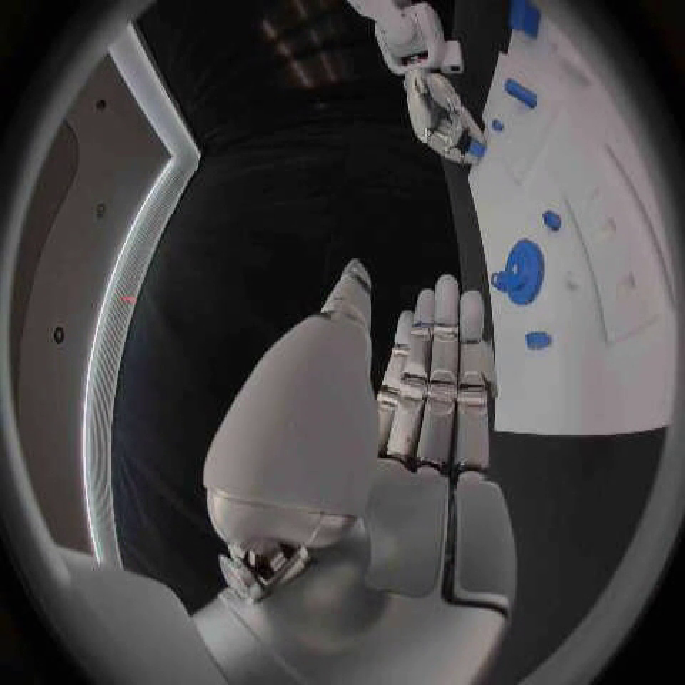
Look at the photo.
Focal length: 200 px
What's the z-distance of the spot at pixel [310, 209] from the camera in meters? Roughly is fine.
0.88 metres

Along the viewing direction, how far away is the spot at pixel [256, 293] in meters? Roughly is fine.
0.79 metres

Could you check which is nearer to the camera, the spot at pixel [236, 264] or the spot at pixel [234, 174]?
The spot at pixel [236, 264]

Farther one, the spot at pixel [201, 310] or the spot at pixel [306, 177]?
The spot at pixel [306, 177]

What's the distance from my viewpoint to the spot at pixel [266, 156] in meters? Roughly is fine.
1.05 metres

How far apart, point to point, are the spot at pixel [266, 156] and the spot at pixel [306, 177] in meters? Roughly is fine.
0.45 metres

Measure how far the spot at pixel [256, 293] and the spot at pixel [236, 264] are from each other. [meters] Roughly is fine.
0.20 metres

